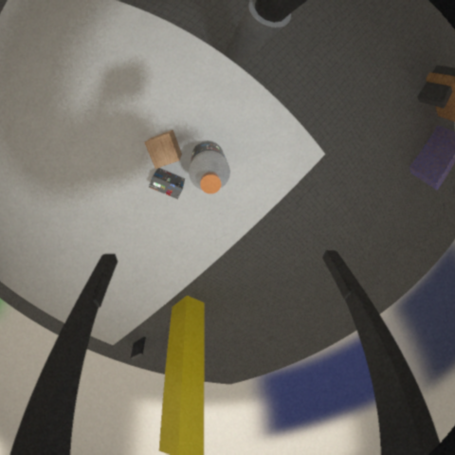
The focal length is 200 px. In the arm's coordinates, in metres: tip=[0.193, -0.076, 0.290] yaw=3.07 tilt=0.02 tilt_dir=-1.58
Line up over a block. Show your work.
Block: pixel (163, 149)
Spot straight below the gripper: (207, 134)
Gap right in the image ≈ -0.084 m
Gap up in the image ≈ -0.018 m
Image right, in the arm's axes = (cos(yaw), sin(yaw)) = (cos(3.07), sin(3.07)) = (-0.997, 0.072)
Image up, in the arm's axes = (-sin(yaw), cos(yaw)) = (-0.072, -0.997)
Move = gap right × image right + gap up × image up = -0.084 × (-0.997, 0.072) + (-0.018) × (-0.072, -0.997) = (0.085, 0.012) m
Target = tip + move = (0.193, -0.076) + (0.085, 0.012) = (0.278, -0.064) m
Length of the move = √(0.085² + 0.012²) = 0.086 m
Lined up before moving (within 0.02 m)? 0.086 ≥ 0.02, so no
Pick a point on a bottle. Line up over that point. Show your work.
Bottle: pixel (208, 167)
Spot straight below the gripper: (207, 134)
Gap right in the image ≈ -0.002 m
Gap up in the image ≈ -0.030 m
Image right, in the arm's axes = (cos(yaw), sin(yaw)) = (cos(3.07), sin(3.07)) = (-0.997, 0.072)
Image up, in the arm's axes = (-sin(yaw), cos(yaw)) = (-0.072, -0.997)
Move = gap right × image right + gap up × image up = -0.002 × (-0.997, 0.072) + (-0.030) × (-0.072, -0.997) = (0.004, 0.030) m
Target = tip + move = (0.193, -0.076) + (0.004, 0.030) = (0.197, -0.046) m
Length of the move = √(0.004² + 0.030²) = 0.030 m
Lined up before moving (within 0.02 m)? 0.030 ≥ 0.02, so no
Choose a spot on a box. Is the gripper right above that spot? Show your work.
Box: pixel (167, 183)
Spot straight below the gripper: (207, 134)
Gap right in the image ≈ -0.082 m
Gap up in the image ≈ -0.089 m
Image right, in the arm's axes = (cos(yaw), sin(yaw)) = (cos(3.07), sin(3.07)) = (-0.997, 0.072)
Image up, in the arm's axes = (-sin(yaw), cos(yaw)) = (-0.072, -0.997)
Move = gap right × image right + gap up × image up = -0.082 × (-0.997, 0.072) + (-0.089) × (-0.072, -0.997) = (0.088, 0.083) m
Target = tip + move = (0.193, -0.076) + (0.088, 0.083) = (0.281, 0.007) m
Length of the move = √(0.088² + 0.083²) = 0.121 m
Lined up (within 0.02 m)? 0.121 ≥ 0.02, so no
